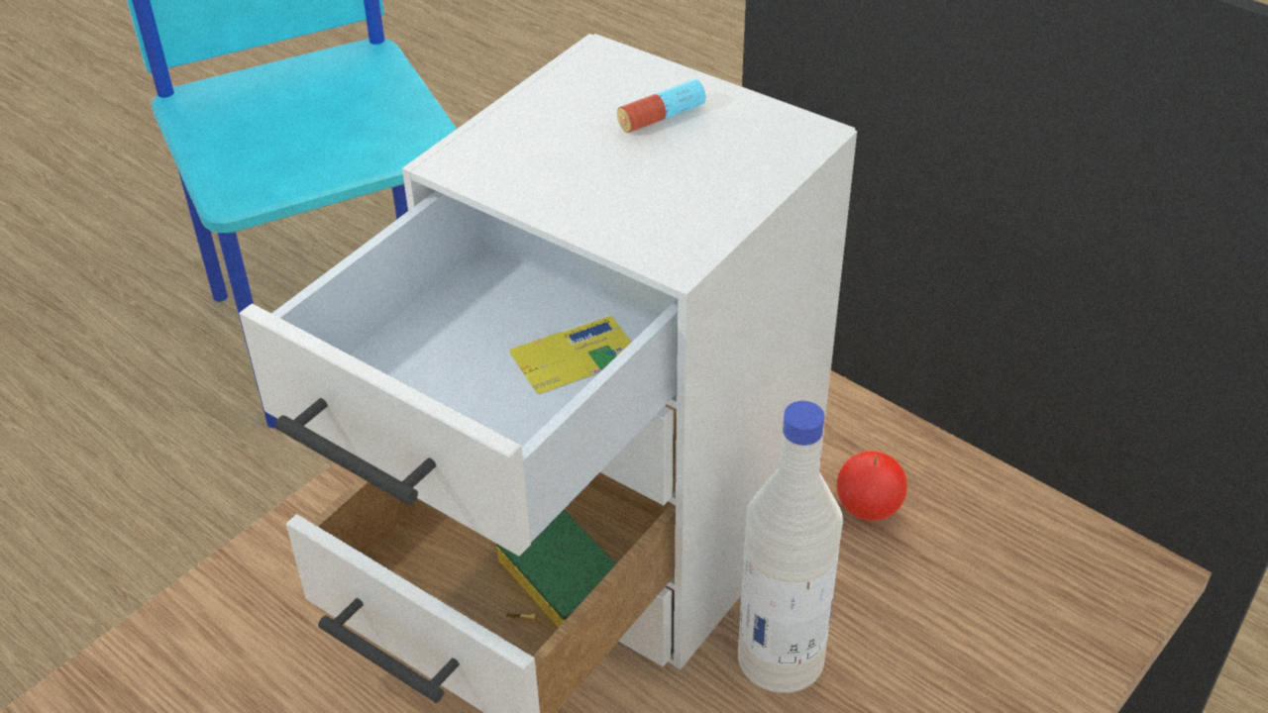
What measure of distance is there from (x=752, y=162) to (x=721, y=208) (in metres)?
0.061

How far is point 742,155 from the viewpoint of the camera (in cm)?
110.1

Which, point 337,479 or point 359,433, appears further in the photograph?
point 337,479

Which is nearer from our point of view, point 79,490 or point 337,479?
point 337,479

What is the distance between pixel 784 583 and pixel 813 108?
0.736 meters

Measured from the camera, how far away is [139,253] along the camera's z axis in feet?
9.596

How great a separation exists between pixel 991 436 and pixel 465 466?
1.042 meters

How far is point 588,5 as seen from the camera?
3.623 m

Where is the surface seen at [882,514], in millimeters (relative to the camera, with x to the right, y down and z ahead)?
(232, 148, 1369)

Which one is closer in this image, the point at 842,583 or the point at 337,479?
the point at 842,583

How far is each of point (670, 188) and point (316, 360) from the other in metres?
0.288

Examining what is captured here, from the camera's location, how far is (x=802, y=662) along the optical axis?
1231 mm

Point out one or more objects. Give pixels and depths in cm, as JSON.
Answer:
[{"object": "card", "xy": [571, 354], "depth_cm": 109.3}, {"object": "battery", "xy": [661, 105], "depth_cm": 112.2}]

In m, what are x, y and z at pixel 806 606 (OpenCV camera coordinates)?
(0.139, 0.202, 1.179)

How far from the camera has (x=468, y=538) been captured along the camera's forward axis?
1.239m

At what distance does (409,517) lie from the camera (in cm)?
125.6

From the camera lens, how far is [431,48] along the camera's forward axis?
11.431ft

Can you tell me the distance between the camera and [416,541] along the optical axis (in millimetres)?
1237
